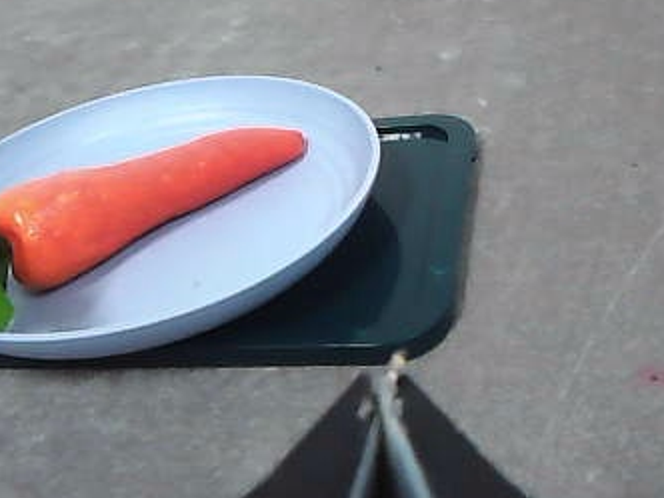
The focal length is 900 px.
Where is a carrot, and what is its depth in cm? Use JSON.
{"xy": [67, 221], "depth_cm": 34.2}
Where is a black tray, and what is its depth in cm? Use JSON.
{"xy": [381, 297], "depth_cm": 33.0}
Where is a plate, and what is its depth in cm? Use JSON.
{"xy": [227, 257], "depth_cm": 36.0}
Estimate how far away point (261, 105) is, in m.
0.432
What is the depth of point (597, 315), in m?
0.311
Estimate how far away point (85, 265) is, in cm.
35.1
